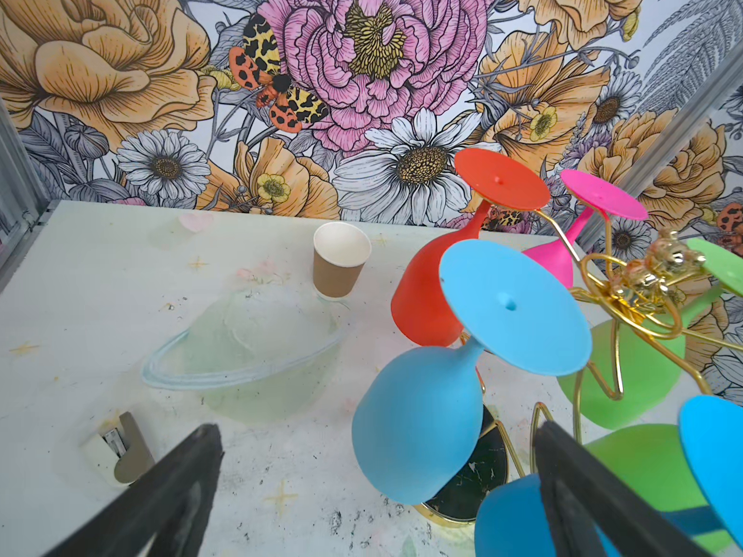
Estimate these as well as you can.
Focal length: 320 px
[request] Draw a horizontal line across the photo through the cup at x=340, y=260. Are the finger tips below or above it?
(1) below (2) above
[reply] (1) below
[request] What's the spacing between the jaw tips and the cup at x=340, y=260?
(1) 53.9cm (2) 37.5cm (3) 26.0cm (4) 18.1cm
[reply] (2) 37.5cm
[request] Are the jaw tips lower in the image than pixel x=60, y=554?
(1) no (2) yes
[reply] (1) no
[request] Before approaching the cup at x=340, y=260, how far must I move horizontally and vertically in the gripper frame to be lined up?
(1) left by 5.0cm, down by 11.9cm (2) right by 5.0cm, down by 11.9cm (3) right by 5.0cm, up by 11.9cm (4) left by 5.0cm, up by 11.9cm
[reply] (1) left by 5.0cm, down by 11.9cm
